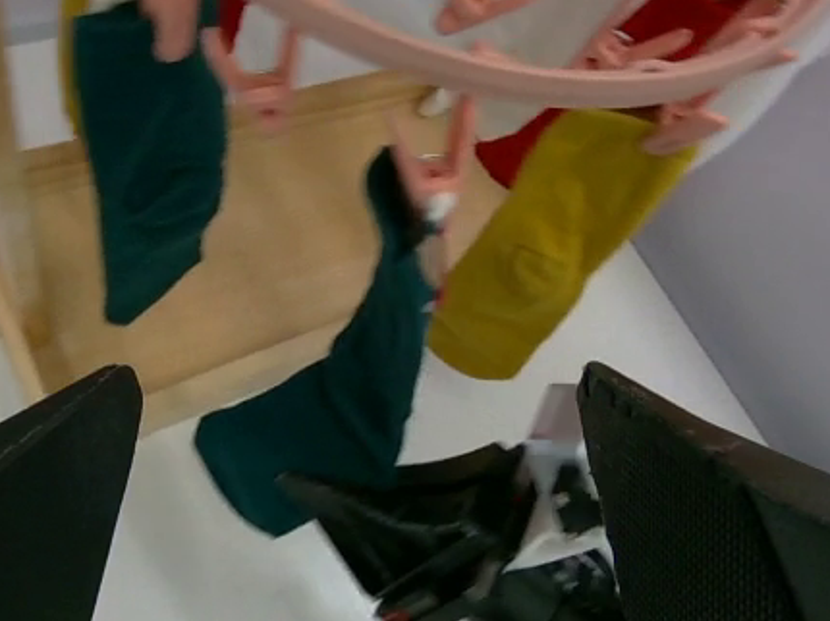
Give the along-axis distance from the fingertip plane to the dark teal sock at 153,116. No need to be exact. Write numbers in words. -> one hundred ninety-seven millimetres
In this wrist-cam shot, is the dark teal sock at 153,116 right of the fingers? -> no
